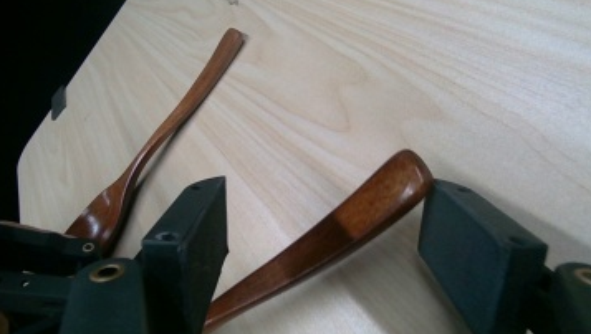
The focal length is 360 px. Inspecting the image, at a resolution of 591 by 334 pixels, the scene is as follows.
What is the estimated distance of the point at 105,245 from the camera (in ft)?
0.68

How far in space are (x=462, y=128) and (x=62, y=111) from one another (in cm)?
38.6

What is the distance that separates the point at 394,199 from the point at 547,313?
0.118ft

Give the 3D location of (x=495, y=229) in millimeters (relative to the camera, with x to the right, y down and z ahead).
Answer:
(37, 12, 67)

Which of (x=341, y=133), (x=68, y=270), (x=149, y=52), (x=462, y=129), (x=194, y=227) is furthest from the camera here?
(x=149, y=52)

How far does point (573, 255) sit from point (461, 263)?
0.127 ft

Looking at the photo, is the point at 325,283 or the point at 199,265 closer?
the point at 199,265

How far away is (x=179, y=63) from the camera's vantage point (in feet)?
0.84

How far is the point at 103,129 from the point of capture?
0.29m

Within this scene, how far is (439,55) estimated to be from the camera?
0.14 m

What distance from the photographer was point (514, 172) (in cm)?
10.6

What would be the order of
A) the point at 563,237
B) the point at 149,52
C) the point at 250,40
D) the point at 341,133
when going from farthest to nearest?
1. the point at 149,52
2. the point at 250,40
3. the point at 341,133
4. the point at 563,237

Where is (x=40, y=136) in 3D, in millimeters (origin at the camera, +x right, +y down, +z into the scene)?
(-270, -32, 374)

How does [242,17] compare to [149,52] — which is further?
[149,52]

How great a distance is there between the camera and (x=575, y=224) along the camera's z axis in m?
0.09

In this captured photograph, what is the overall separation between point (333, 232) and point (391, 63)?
0.284 ft

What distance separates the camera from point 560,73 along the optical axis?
4.32 inches

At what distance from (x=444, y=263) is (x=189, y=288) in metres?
0.06

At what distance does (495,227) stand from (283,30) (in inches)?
6.41

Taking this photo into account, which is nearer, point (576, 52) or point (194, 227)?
point (194, 227)

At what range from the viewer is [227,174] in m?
0.18

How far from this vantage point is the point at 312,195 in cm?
14.5

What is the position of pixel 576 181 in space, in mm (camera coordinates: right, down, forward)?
(75, 4, 97)
